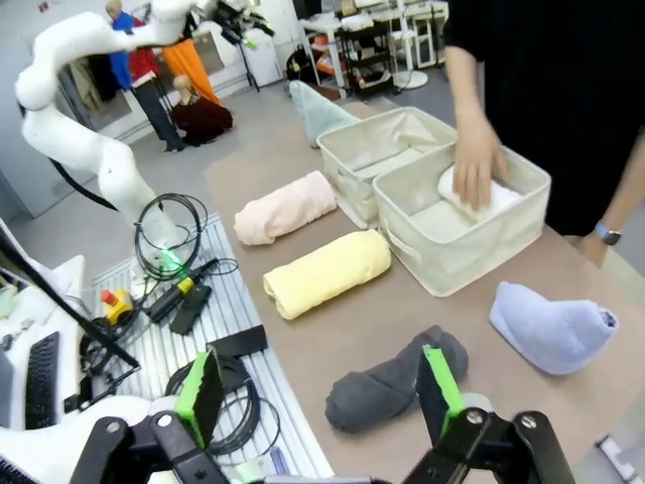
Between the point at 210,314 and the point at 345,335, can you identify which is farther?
the point at 210,314

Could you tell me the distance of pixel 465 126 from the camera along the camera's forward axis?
0.624m

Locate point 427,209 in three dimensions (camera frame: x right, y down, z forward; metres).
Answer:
(0.225, -0.087, 0.765)

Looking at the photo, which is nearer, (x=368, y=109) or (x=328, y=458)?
(x=328, y=458)

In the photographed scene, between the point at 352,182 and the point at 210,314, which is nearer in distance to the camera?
the point at 352,182

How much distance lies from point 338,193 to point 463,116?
343 millimetres

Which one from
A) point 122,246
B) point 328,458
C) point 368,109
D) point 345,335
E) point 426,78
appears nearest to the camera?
point 328,458

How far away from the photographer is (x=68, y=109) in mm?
3275

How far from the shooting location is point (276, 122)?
328.0 centimetres

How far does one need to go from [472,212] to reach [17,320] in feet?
4.803

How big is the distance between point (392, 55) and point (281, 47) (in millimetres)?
1685

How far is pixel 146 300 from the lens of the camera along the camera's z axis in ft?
3.143

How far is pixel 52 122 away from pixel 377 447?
0.938 metres

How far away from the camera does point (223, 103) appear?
405.5cm

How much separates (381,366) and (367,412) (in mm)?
68

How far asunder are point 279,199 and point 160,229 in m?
0.420

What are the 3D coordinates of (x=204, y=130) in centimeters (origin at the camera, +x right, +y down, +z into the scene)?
(-115.6, -115.1, 328.2)

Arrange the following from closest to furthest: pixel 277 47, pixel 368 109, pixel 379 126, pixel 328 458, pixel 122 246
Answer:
1. pixel 328 458
2. pixel 379 126
3. pixel 368 109
4. pixel 122 246
5. pixel 277 47

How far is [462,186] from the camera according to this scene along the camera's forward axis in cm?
62.8

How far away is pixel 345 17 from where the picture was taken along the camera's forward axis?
3.006 meters

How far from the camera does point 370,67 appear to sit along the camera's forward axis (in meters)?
3.117

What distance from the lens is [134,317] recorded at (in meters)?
0.910

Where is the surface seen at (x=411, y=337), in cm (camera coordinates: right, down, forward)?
(14.5, 14.4, 57.8)
